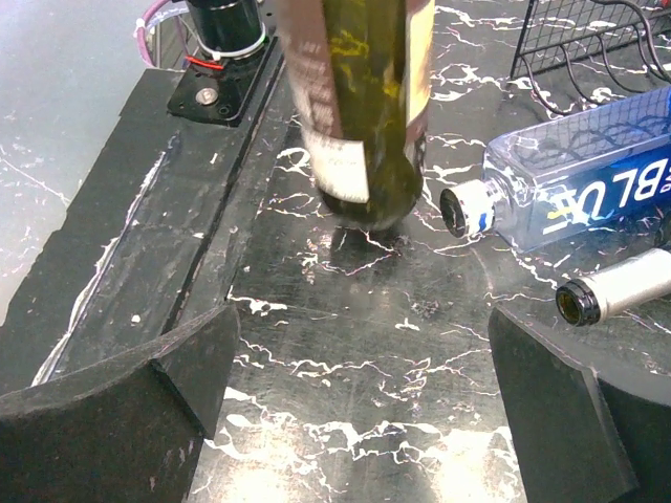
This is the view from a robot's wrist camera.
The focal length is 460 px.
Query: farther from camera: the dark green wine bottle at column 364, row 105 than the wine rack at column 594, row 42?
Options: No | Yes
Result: No
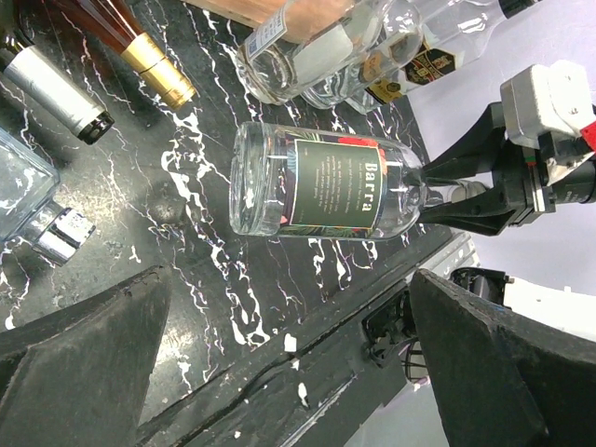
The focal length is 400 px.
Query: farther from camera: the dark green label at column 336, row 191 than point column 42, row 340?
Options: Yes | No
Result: Yes
